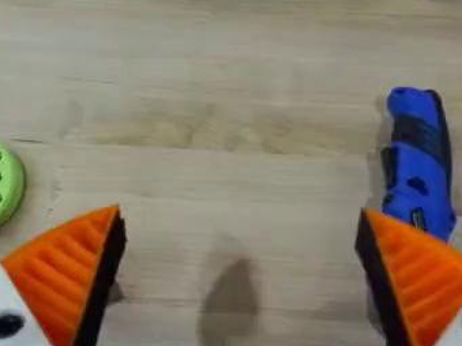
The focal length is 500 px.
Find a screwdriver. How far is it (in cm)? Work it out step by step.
Location: (419, 162)
Edges: (382, 164), (451, 164)
Apparent size = 451 - 382 = 69 px
True size ≈ 5.3 cm
Distance from the camera = focal length * true size / apparent size = 500 * 5.3 / 69 = 38.4 cm
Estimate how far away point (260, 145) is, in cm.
44.5
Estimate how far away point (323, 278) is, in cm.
40.6
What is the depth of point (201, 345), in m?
0.397
